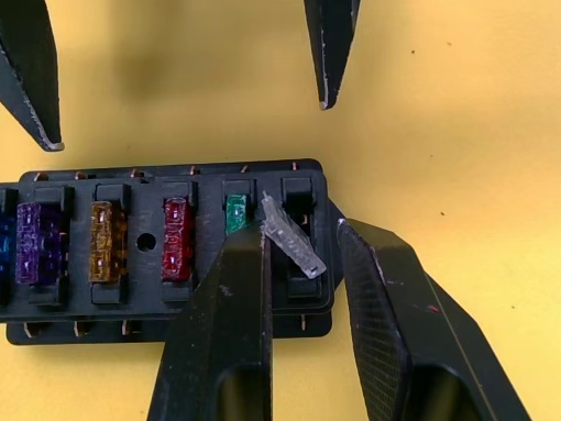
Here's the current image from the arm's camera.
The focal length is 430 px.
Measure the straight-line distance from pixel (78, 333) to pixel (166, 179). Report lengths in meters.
My estimate is 0.050 m.

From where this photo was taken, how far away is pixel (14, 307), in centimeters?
Roughly 11.0 cm.

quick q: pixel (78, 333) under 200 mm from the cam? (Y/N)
Y

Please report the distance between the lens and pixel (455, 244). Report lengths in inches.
Looks like 5.2 in.

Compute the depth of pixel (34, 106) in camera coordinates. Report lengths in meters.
I'd estimate 0.106 m.

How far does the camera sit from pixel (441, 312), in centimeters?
It's roughly 6.7 cm from the lens.

